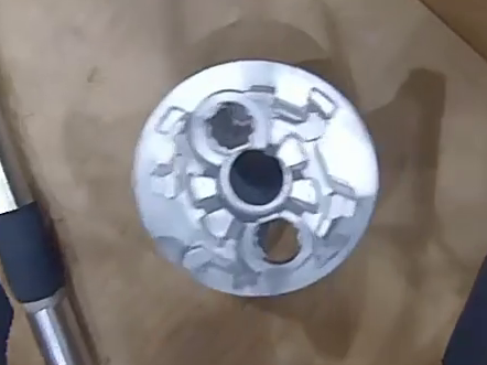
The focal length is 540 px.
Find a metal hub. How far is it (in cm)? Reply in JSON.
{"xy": [257, 163], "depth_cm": 14.4}
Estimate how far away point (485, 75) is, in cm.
17.3
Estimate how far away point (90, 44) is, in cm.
17.8
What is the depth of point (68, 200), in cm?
19.4
